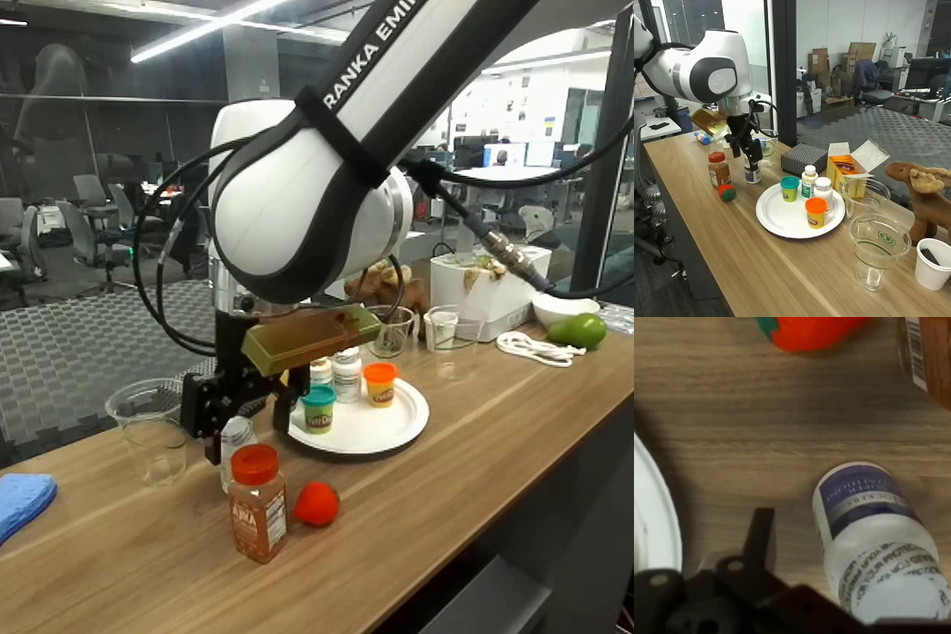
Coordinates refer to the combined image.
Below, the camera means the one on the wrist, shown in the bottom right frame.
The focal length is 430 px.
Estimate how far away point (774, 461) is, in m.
0.218
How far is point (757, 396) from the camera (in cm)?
20.4
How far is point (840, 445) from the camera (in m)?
0.218
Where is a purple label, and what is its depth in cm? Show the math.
Location: (869, 500)
Edges: (823, 506), (901, 492)
Apparent span = √((901 - 823)² + (506 - 492)²) = 79 px
True span ≈ 3.6 cm
Distance from the camera = focal length · true span / apparent span = 430 · 3.6 / 79 = 19.6 cm
